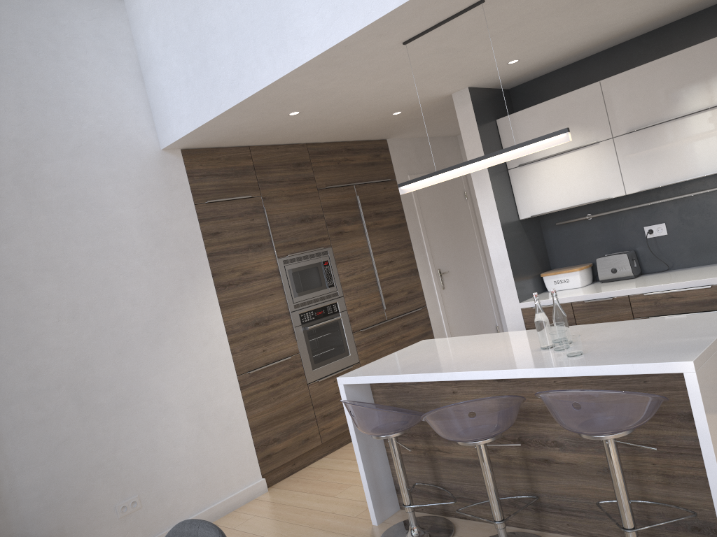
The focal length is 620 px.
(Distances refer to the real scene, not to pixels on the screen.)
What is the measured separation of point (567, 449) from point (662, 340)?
0.64 meters

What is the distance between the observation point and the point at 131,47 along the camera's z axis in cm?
421

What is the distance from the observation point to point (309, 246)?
506cm

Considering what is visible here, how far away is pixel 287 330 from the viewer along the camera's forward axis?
4765 millimetres

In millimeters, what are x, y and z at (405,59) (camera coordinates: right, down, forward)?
(268, -1189, 3520)

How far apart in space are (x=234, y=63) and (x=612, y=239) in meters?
3.00

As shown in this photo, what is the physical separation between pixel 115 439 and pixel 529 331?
99.1 inches

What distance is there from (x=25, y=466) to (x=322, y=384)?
2.18 metres

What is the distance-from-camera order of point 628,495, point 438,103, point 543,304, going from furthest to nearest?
1. point 438,103
2. point 543,304
3. point 628,495

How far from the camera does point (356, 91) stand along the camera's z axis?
395 centimetres

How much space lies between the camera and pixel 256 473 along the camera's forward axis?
4.38 m

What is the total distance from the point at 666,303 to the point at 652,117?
1214 millimetres

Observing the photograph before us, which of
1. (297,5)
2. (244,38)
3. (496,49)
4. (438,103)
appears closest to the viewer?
(297,5)

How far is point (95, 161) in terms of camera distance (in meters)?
3.91

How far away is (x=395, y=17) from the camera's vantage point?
284 cm

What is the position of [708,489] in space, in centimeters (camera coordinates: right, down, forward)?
(135, 85, 239)

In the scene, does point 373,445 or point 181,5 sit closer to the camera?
point 373,445

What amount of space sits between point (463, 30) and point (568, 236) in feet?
7.28

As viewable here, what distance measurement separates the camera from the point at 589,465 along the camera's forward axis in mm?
2713

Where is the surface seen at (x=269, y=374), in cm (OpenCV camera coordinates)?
(-66, 78, 459)

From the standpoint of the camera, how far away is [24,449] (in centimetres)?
338

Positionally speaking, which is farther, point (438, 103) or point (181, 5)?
point (438, 103)

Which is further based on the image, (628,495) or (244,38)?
(244,38)
